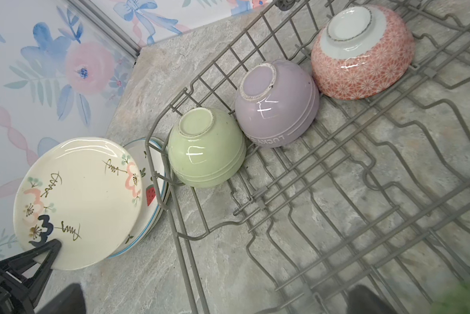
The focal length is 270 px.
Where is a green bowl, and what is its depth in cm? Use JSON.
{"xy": [206, 142], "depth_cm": 34.2}
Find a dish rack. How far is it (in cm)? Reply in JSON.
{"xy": [414, 196], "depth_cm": 26.1}
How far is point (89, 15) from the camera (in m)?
0.705
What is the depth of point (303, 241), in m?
0.304
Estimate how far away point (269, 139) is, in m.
0.346
